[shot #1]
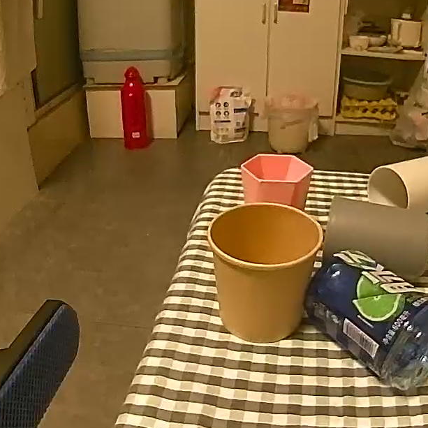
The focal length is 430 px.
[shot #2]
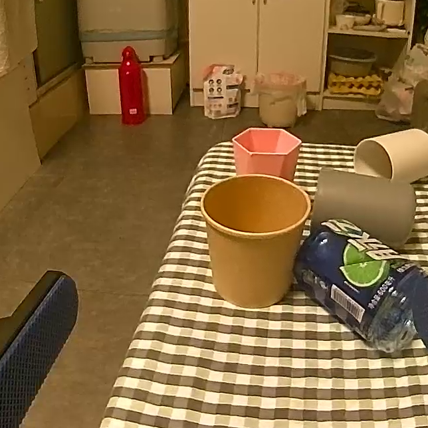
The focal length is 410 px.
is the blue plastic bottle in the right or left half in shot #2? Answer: right
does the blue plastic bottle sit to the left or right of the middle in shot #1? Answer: right
